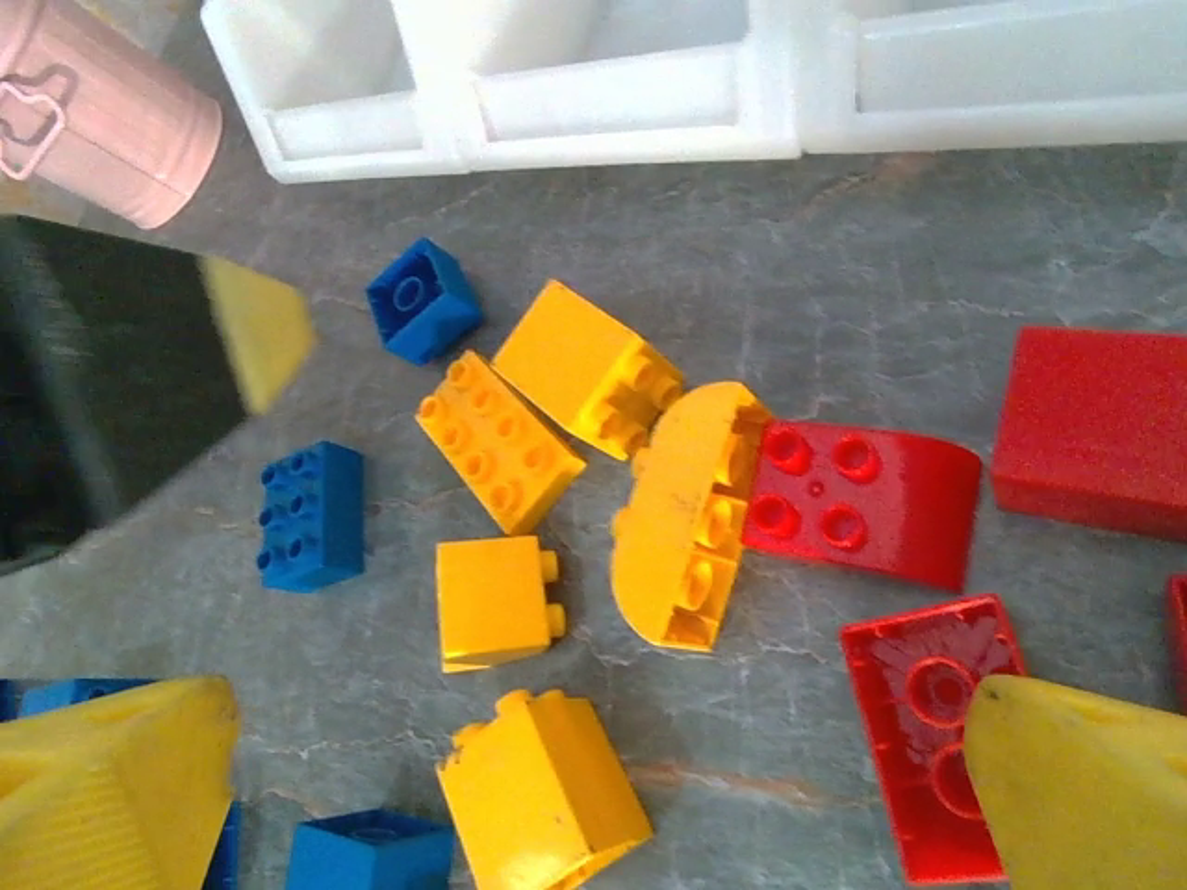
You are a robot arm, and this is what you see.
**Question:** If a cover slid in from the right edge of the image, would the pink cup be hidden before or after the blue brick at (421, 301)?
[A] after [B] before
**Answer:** A

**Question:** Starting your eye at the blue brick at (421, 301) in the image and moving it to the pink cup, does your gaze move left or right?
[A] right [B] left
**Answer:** B

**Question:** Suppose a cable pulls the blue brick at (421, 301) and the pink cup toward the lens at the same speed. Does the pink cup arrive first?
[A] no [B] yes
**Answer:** A

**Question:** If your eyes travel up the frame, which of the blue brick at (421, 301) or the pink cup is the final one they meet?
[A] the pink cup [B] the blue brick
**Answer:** A

